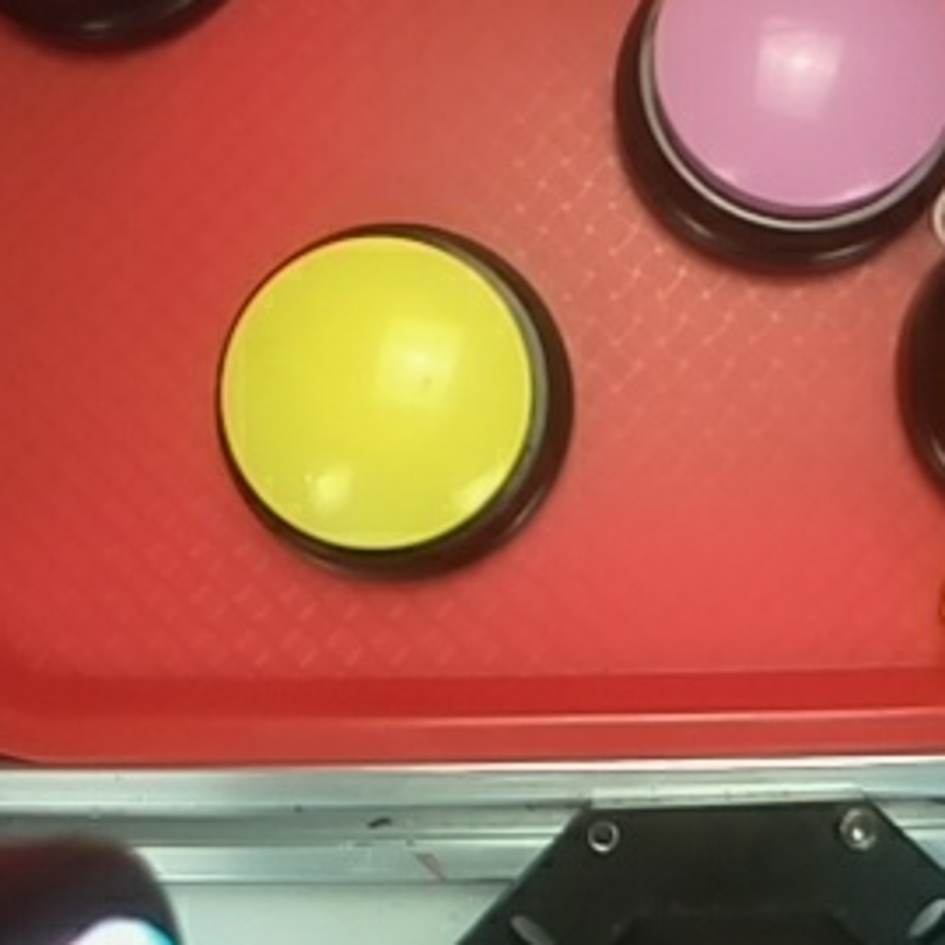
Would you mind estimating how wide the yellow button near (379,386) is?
~2.8 in
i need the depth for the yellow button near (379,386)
~10.0 in
